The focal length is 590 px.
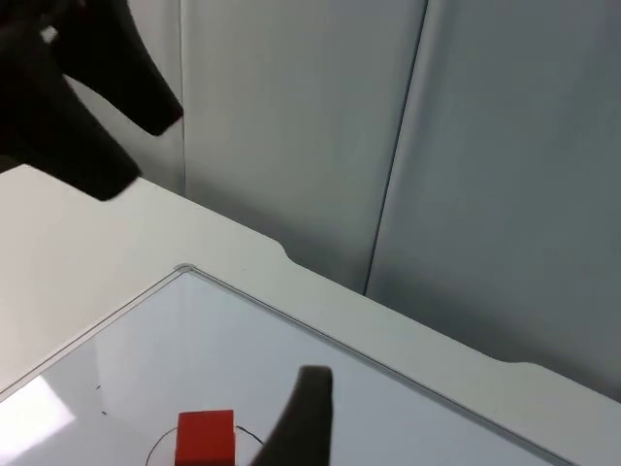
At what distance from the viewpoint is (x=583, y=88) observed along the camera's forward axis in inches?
25.08

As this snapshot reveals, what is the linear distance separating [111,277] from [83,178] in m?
0.63

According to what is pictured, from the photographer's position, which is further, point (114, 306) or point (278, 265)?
point (278, 265)

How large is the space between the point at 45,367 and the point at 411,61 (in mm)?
569

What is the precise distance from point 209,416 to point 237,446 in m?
0.11

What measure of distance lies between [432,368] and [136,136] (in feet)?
2.28

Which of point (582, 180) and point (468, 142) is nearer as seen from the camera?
point (582, 180)

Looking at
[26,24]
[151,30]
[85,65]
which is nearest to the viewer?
[26,24]

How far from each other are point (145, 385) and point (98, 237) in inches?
12.52

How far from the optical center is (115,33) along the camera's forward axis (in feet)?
0.93

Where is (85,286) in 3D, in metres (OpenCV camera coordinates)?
(-0.305, 0.050, 0.812)

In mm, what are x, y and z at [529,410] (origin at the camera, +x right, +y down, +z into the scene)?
(266, 195, 723)

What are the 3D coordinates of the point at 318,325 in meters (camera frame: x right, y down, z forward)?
(0.012, 0.103, 0.799)

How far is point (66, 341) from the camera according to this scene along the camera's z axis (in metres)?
0.73

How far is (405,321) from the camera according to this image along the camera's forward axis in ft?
2.72

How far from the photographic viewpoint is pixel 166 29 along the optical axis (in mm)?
942

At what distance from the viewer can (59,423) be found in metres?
0.63

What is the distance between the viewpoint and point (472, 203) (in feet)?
2.54

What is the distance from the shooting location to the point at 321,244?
3.156 feet

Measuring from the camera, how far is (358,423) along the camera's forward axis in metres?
0.67

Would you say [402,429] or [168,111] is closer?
[168,111]

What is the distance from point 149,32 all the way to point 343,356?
0.61 m

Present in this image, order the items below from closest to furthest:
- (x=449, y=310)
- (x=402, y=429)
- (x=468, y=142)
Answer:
(x=402, y=429) → (x=468, y=142) → (x=449, y=310)
